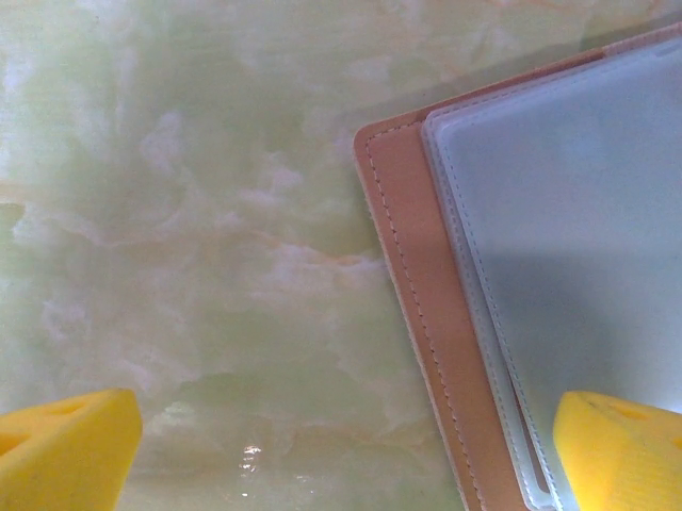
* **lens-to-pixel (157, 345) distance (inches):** 4.2
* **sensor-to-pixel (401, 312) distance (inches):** 4.0
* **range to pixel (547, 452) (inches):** 3.9
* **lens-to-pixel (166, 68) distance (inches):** 4.2
